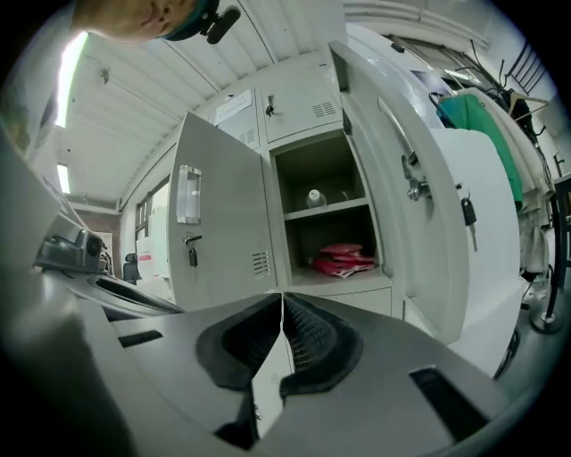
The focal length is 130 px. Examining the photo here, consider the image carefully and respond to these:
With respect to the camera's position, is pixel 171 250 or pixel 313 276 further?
pixel 313 276

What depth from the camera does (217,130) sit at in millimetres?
274

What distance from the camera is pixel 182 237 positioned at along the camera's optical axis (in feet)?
0.596

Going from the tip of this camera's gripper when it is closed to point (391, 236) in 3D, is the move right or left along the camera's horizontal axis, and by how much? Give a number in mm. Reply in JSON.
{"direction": "right", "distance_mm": 208}

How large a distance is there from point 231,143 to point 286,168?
26.5 cm

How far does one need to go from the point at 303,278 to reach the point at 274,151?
0.426 meters

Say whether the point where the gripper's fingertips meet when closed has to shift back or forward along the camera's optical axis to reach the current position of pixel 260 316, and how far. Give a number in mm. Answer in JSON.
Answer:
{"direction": "back", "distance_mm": 28}

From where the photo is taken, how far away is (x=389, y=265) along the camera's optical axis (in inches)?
9.25

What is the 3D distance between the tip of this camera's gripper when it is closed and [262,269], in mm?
232

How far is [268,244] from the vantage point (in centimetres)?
36.6

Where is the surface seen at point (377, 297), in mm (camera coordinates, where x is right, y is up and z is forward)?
(228, -175, 264)

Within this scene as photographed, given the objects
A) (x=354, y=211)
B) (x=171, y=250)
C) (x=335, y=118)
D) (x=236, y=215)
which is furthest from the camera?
(x=354, y=211)

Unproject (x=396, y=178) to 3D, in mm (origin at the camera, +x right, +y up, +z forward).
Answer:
(159, 67, 151)

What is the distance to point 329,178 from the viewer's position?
0.707 m

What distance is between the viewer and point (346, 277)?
1.075 ft

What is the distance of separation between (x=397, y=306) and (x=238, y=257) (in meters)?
0.398

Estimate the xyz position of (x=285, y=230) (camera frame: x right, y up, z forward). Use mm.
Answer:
(4, -15, 386)

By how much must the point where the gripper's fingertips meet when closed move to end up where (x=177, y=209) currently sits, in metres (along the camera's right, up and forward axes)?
(-0.161, 0.079, 0.075)

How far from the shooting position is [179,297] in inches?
6.11

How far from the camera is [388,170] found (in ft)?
0.550

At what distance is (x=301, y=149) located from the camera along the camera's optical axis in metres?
0.413

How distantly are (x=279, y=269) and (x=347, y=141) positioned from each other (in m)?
0.465

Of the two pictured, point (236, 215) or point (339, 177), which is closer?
point (236, 215)

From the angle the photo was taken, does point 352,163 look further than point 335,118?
Yes

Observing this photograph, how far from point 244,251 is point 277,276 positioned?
5.09 inches

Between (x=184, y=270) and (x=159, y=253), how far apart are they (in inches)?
106.20

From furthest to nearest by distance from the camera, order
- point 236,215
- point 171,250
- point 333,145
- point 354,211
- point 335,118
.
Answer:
point 354,211 > point 333,145 > point 335,118 > point 236,215 > point 171,250
